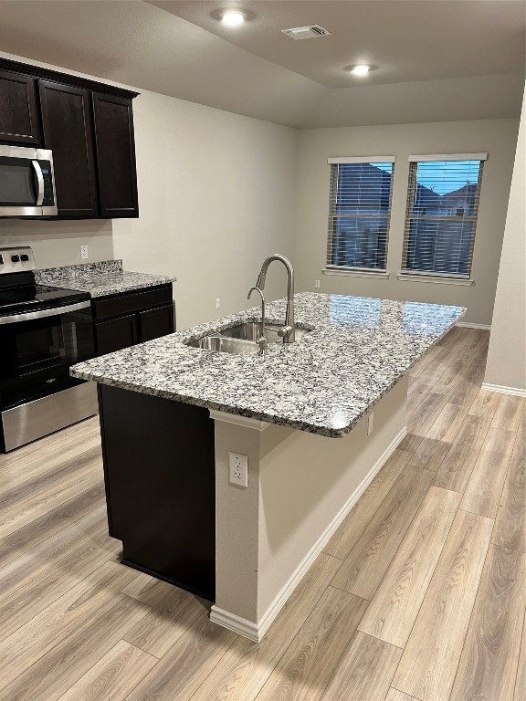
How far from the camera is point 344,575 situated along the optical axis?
223 cm

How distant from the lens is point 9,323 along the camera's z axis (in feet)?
10.2

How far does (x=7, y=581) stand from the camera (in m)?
2.18

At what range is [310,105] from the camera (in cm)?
632

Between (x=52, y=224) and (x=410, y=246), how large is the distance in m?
4.52

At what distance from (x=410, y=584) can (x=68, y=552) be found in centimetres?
145

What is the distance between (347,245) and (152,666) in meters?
6.22

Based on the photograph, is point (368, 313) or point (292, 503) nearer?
point (292, 503)

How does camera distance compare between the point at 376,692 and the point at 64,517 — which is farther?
the point at 64,517

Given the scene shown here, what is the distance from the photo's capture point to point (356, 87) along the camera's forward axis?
5.88 metres

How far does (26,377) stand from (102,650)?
1905 millimetres

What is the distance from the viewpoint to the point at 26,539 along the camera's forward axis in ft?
8.03

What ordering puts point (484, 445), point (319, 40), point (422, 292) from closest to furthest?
1. point (484, 445)
2. point (319, 40)
3. point (422, 292)

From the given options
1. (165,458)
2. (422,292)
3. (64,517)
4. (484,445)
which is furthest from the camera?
(422,292)

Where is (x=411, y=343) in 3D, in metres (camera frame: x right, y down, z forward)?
(0.64, -0.03, 2.36)

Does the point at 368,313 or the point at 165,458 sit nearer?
the point at 165,458

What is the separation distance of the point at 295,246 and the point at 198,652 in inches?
248

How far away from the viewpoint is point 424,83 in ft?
18.2

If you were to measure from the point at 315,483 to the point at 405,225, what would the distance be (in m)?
5.31

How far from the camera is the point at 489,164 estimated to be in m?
6.21

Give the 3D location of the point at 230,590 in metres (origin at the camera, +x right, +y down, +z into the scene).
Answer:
(-0.11, 0.84, 1.91)

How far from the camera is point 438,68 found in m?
5.02

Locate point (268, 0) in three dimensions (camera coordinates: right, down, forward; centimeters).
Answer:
(3, -215, 335)
